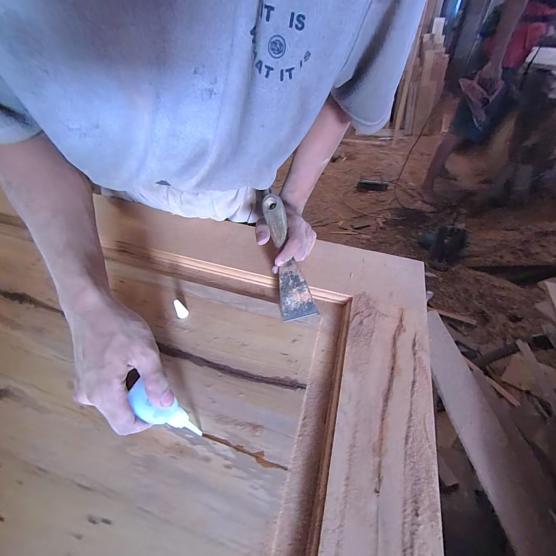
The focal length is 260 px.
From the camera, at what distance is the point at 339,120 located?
0.404 metres

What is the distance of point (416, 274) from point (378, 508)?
0.300m

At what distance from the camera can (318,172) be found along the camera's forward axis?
1.455 ft

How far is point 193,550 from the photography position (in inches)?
8.86

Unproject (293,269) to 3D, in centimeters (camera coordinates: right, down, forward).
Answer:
(2.1, -1.2, 36.7)

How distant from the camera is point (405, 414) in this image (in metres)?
0.286

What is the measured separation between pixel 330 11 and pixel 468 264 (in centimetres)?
169.6

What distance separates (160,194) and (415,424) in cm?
46.8

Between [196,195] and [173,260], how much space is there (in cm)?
11.0

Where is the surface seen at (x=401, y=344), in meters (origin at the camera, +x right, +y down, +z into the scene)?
(0.158, 0.085, 0.335)

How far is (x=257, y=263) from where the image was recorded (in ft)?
1.364

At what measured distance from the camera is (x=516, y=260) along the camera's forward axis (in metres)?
1.320

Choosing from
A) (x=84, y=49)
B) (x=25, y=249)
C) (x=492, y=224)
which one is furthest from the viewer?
(x=492, y=224)

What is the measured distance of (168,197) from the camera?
0.422 m

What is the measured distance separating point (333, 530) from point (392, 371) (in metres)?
0.164

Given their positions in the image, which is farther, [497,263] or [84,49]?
[497,263]

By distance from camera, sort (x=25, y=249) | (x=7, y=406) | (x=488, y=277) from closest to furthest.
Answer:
(x=7, y=406)
(x=25, y=249)
(x=488, y=277)

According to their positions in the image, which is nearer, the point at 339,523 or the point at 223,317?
the point at 339,523

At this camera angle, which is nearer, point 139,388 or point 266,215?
point 139,388

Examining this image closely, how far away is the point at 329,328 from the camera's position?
0.364 meters

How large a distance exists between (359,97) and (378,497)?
41.2 centimetres

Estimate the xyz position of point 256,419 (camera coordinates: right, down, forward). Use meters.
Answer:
(-0.023, 0.155, 0.286)

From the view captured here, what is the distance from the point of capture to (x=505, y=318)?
3.826ft
